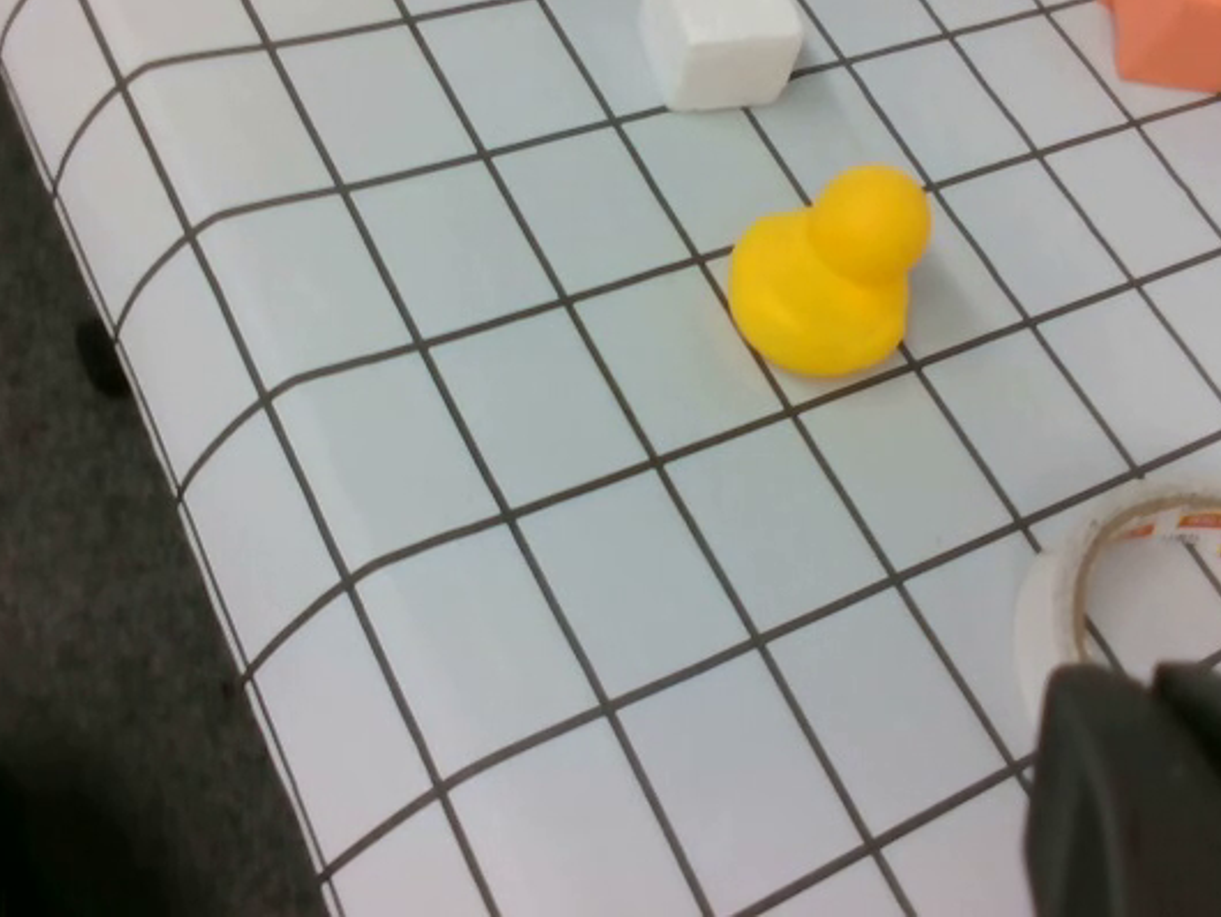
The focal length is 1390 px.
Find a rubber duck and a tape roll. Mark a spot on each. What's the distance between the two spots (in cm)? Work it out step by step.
Rubber duck: at (832, 282), depth: about 35.4 cm
Tape roll: at (1178, 558), depth: about 35.4 cm
Offset in the image plane: about 11.1 cm
Depth offset = 35.4 - 35.4 = 0.0 cm
Distance = sqrt(offset in the image plane^2 + depth offset^2) = sqrt(11.1^2 + 0.0^2) = 11.1 cm
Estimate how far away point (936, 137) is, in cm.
43.2
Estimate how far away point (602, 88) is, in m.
0.41
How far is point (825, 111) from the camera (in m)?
0.43
